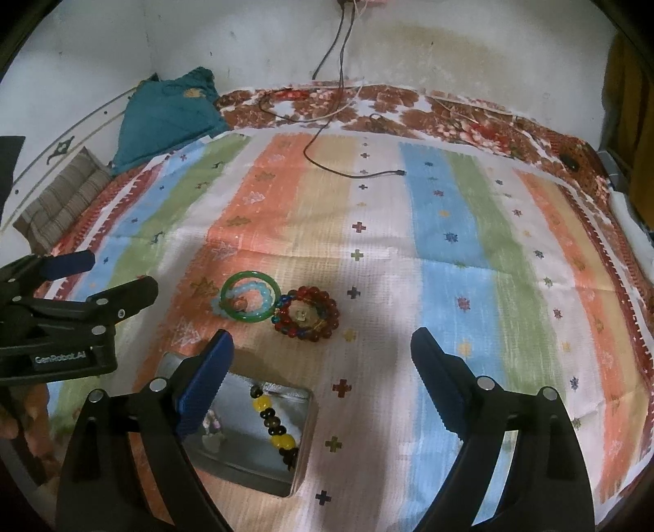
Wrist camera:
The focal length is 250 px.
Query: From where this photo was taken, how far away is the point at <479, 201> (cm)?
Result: Roughly 41.0 cm from the viewpoint.
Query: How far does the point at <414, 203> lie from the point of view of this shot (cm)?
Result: It's roughly 40.0 cm from the lens.
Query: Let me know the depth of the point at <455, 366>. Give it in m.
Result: 0.081 m, roughly.
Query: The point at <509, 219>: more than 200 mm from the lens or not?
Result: yep
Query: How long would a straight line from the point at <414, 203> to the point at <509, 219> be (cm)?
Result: Around 20.2 cm, point to point.
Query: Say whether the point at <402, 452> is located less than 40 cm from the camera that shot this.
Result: yep
